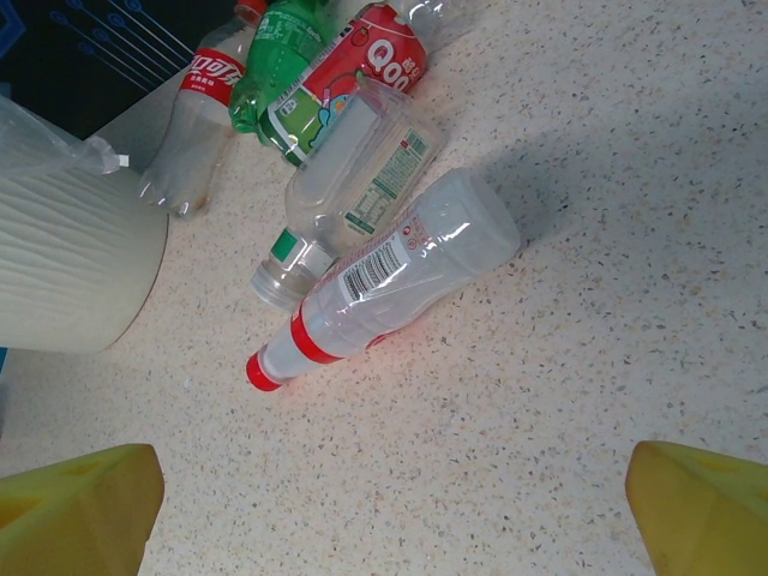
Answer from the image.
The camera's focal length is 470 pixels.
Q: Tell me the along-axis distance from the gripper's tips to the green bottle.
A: About 37.2 centimetres.
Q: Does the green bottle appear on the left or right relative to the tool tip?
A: Left, no doubt.
